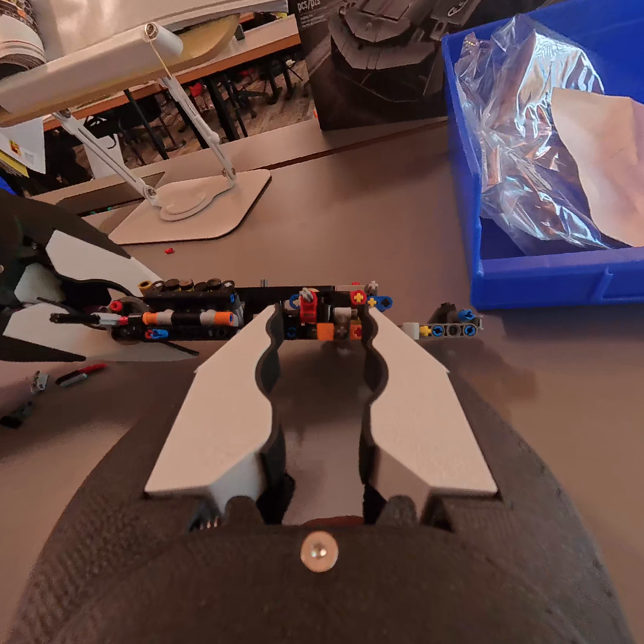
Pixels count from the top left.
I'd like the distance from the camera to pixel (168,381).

Approximately 25.5 cm.

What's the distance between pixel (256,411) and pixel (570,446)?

Approximately 16.9 cm.

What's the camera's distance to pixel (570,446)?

Approximately 15.5 cm.

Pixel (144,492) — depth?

Approximately 6.0 cm.

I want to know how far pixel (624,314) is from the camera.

Approximately 19.4 cm.

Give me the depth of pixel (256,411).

Approximately 7.8 cm.

